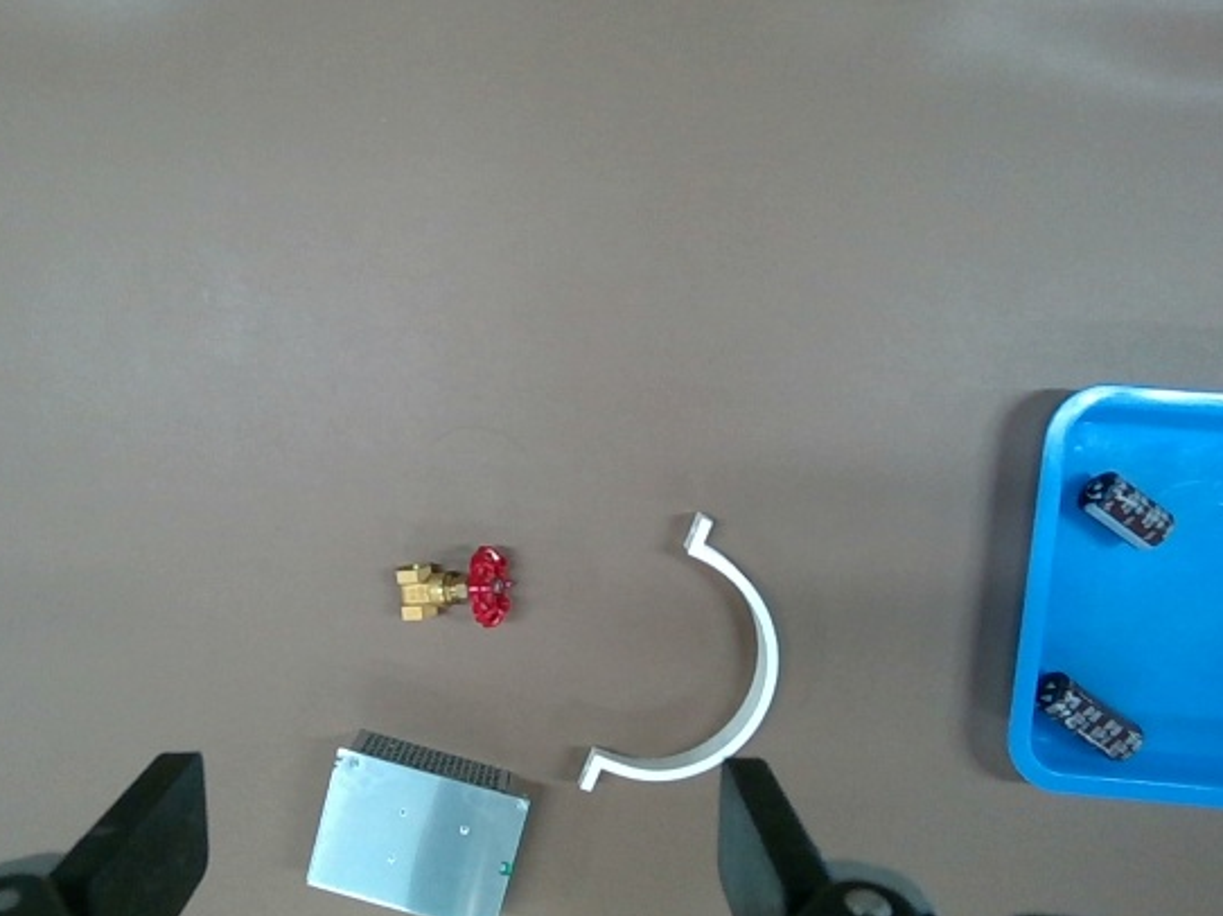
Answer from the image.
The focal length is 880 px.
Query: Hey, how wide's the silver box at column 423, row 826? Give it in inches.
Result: 5.0 in
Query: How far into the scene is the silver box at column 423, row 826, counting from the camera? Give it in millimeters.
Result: 569 mm
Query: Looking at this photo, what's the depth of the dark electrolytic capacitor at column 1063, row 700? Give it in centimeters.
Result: 55.3 cm
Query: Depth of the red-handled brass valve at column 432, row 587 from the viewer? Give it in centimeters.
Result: 57.1 cm
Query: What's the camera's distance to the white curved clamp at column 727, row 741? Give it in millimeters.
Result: 572 mm
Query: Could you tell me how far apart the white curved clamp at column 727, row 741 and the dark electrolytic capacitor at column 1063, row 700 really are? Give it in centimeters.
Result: 21.4 cm
